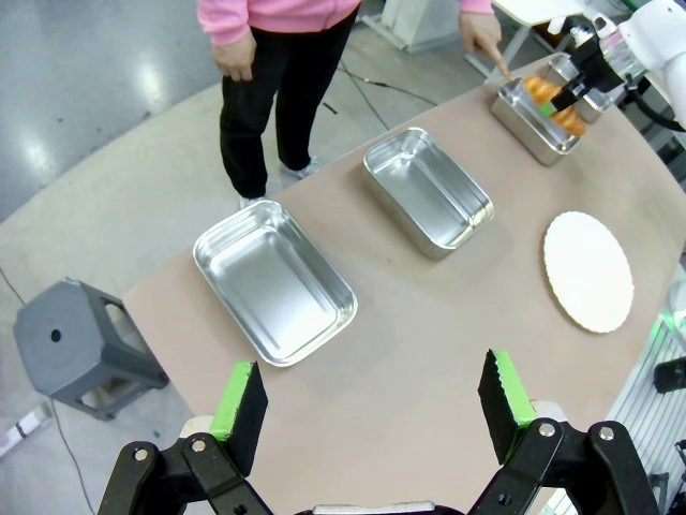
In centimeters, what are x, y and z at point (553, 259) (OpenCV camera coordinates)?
(34.6, -0.7, 57.5)

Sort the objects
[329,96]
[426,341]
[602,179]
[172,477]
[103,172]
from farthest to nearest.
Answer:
1. [329,96]
2. [103,172]
3. [602,179]
4. [426,341]
5. [172,477]

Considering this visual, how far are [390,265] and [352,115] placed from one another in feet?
4.75

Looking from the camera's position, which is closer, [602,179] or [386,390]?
[386,390]

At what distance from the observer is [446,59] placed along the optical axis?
210.6 cm

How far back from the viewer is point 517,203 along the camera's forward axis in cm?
61.6

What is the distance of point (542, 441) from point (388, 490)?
1.320 ft

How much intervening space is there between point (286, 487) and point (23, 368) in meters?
1.36

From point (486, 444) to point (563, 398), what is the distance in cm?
15.3

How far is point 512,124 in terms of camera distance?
2.162ft

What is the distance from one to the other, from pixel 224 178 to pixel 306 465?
1.37m

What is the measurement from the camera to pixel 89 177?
145.6cm

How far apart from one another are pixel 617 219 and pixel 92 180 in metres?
1.88

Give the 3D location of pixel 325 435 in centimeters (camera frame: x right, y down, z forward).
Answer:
(-2.1, 20.5, 43.4)

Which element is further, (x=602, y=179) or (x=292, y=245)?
(x=602, y=179)

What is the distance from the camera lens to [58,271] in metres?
1.29

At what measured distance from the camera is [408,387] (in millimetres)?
472

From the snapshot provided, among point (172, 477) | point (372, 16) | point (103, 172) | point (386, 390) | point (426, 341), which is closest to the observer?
point (172, 477)

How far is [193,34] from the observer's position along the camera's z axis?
1.85 metres

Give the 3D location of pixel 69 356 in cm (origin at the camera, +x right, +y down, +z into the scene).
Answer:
(-68.5, 23.4, 78.5)

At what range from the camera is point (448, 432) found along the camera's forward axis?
0.46 meters

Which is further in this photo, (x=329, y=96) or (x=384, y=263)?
(x=329, y=96)

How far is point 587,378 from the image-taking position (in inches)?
20.46
